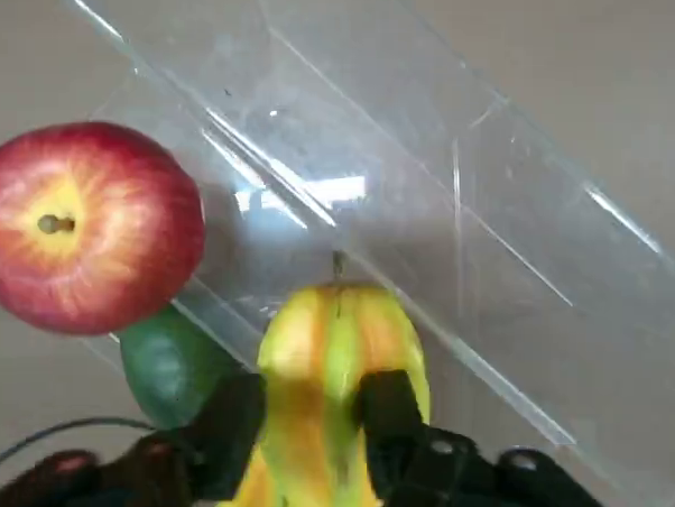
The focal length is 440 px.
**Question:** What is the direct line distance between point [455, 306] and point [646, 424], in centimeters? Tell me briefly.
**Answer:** As the crow flies, point [455, 306] to point [646, 424] is 16.7 centimeters.

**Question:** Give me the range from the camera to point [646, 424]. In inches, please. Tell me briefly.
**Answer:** Point [646, 424] appears at a camera distance of 12.2 inches.

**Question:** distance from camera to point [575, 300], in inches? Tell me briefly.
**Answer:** Point [575, 300] lies at roughly 11.9 inches from the camera.

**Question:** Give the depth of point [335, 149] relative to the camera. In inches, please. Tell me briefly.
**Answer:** Measured from the camera, point [335, 149] is 11.6 inches away.

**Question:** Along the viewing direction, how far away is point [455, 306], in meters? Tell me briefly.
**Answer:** Looking through the camera, point [455, 306] is about 0.304 meters away.

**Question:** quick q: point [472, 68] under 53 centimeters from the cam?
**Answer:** Yep.

